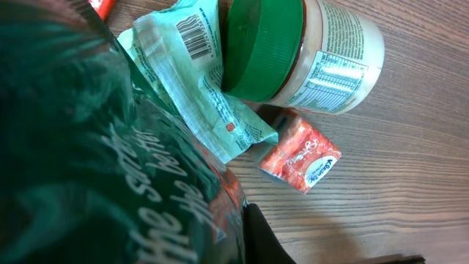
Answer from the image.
> Report the longest visible dimension of the barcode.
22mm.
> the depth at the barcode?
Options: 43mm | 223mm | 129mm | 75mm
129mm
